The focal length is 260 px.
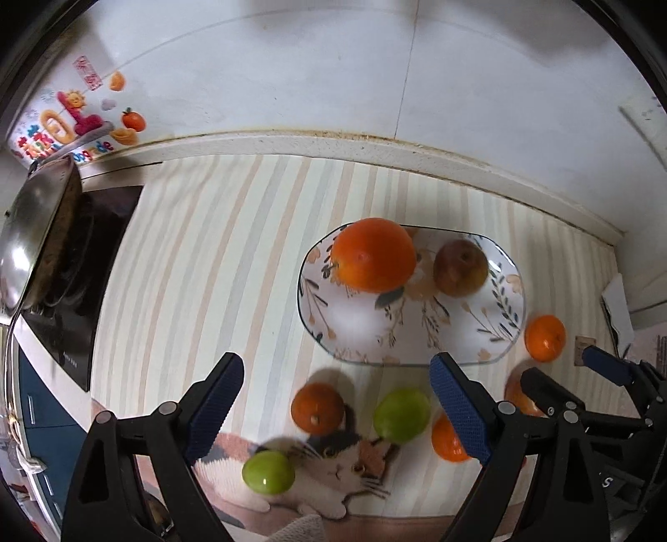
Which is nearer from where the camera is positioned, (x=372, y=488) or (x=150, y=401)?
(x=372, y=488)

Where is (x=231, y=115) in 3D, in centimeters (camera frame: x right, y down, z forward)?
(-15.3, -24.6, 29.6)

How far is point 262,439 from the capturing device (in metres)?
0.254

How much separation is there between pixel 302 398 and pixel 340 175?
0.293m

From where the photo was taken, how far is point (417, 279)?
29.3cm

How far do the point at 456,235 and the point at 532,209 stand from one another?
0.202 m

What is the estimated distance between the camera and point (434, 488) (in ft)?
0.741

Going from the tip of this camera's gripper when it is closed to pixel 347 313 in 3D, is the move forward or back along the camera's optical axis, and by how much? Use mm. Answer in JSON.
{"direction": "forward", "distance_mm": 154}

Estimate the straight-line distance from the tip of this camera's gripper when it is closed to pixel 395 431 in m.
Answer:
0.147

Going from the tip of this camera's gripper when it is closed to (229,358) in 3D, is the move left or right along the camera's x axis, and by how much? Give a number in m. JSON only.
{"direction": "left", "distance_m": 0.045}

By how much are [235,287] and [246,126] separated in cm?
24.3

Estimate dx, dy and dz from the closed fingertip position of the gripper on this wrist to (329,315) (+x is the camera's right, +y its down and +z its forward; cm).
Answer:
(-0.6, 0.1, 15.1)

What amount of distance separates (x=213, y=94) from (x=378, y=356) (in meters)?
0.399

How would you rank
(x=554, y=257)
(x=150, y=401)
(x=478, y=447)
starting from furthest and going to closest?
(x=554, y=257)
(x=150, y=401)
(x=478, y=447)

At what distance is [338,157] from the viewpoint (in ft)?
1.147

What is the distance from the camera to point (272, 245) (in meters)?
0.320

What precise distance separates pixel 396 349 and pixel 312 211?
0.671 ft

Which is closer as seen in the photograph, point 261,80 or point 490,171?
point 261,80

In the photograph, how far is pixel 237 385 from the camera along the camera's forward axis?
0.102 meters

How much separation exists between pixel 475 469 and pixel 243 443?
29.9 cm

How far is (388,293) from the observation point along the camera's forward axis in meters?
0.289

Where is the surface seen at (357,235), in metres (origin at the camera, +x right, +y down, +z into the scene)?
(0.020, -0.043, 0.233)

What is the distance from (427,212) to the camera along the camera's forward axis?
1.072ft

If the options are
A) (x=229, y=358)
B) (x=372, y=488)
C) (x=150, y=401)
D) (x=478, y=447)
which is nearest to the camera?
(x=478, y=447)

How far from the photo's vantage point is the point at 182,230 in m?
0.333

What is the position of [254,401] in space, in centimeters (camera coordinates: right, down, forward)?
(-9.5, 14.0, 26.8)
